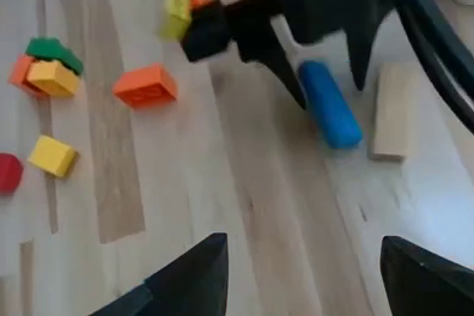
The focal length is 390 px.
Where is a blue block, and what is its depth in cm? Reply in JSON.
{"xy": [328, 105], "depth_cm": 30.2}
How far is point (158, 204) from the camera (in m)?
0.346
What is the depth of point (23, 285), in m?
0.359
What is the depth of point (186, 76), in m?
0.377
